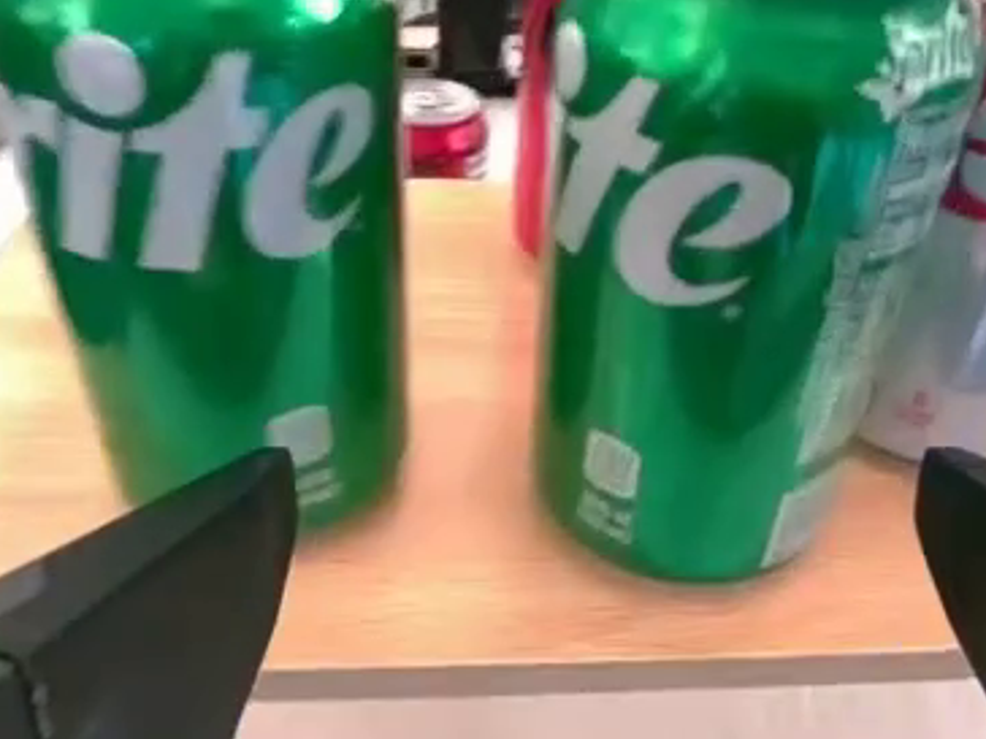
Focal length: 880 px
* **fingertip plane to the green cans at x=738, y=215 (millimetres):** 30
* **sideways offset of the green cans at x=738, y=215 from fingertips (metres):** 0.020 right
